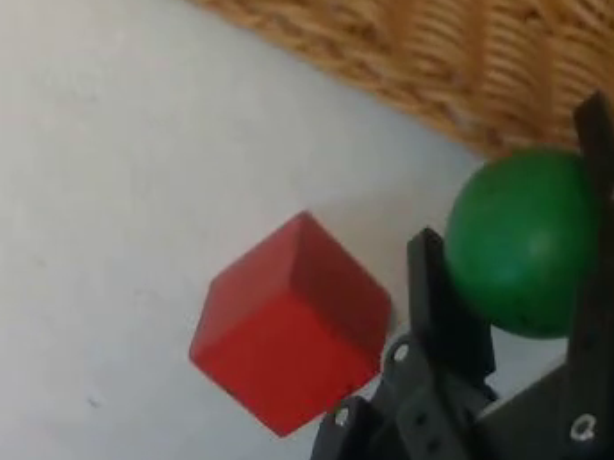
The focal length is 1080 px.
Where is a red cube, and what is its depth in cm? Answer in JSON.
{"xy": [297, 316], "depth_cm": 36.0}
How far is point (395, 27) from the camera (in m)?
0.297
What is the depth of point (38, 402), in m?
0.455
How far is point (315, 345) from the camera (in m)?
0.367
